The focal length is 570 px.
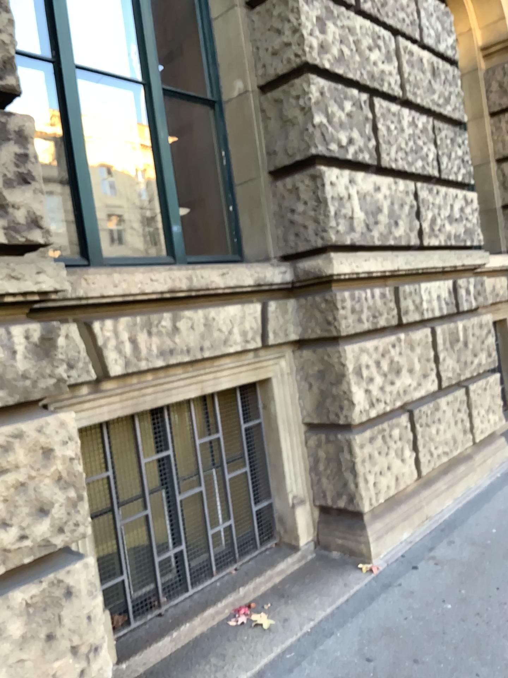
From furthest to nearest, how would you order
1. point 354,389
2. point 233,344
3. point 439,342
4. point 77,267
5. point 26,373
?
point 439,342 → point 354,389 → point 233,344 → point 77,267 → point 26,373

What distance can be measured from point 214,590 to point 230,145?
100 inches

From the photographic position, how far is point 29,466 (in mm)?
1823

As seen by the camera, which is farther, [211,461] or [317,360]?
[317,360]

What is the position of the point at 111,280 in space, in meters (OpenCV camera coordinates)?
(-0.59, -0.21, 2.34)

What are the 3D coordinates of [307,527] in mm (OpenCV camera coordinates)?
(315, 1137, 3303)

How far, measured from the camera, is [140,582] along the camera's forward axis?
2725mm

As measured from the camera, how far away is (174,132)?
14.8 ft

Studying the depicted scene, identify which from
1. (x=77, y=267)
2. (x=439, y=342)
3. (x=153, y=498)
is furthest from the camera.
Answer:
(x=439, y=342)

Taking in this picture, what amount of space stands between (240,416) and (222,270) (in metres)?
0.86

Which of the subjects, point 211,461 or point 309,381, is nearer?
point 211,461

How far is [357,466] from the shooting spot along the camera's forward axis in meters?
3.27

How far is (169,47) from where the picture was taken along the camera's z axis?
431cm

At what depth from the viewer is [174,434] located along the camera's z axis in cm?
289

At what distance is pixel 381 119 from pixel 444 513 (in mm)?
2628

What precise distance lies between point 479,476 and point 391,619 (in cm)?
191

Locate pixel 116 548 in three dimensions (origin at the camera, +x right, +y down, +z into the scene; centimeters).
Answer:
(-62, 99, 259)

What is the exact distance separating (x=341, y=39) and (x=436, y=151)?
4.32 feet

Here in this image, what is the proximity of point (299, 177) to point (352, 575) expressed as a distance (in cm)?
223

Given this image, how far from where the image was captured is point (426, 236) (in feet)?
13.1

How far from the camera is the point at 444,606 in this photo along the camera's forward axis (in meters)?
2.72

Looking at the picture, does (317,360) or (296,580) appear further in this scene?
(317,360)

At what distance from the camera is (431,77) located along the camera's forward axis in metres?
4.45
